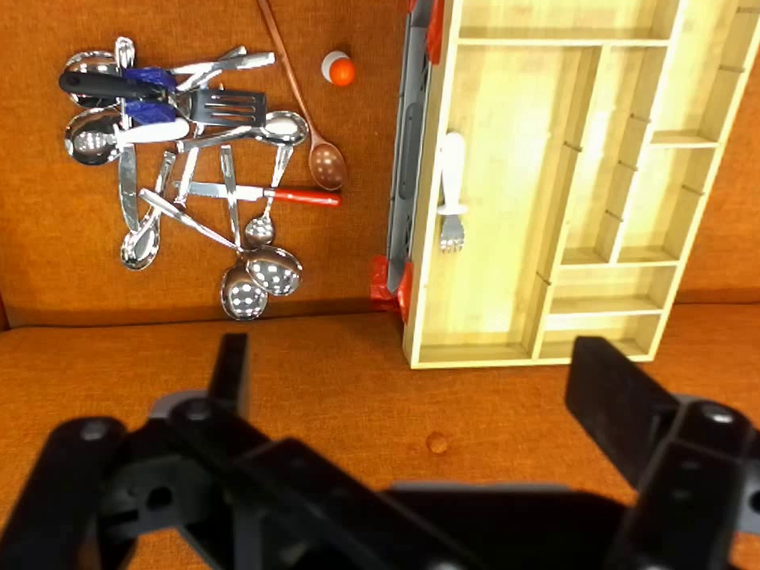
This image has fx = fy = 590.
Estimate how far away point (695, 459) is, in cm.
9.4
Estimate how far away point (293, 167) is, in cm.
73.0
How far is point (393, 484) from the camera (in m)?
0.606
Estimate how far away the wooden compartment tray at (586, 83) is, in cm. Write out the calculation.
Real span ≈ 30.2 cm
Edge pixels: (421, 163), (709, 191)
Apparent span = √((709 − 421)² + (191 − 163)²) = 289 px
Depth = focal length × real span ÷ apparent span = 590 × 30.2 ÷ 289 = 61.7 cm
